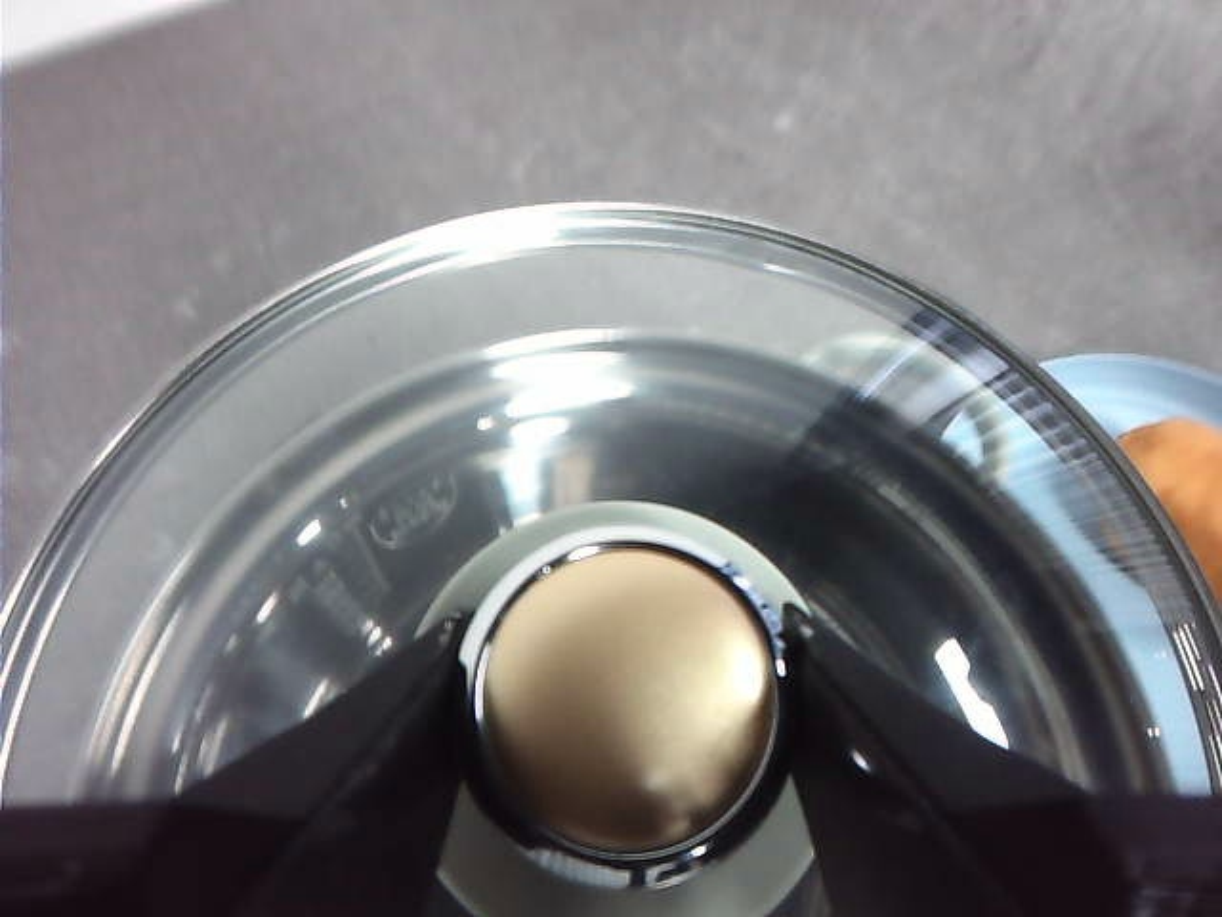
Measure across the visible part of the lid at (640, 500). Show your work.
Real size ~ 19.3 cm
Edges: (71, 505), (1148, 496)
Apparent size = sqrt((1148 - 71)**2 + (505 - 496)**2) = 1077 px
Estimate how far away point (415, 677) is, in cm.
10.5
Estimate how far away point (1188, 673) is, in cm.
15.6
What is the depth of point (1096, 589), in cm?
16.1
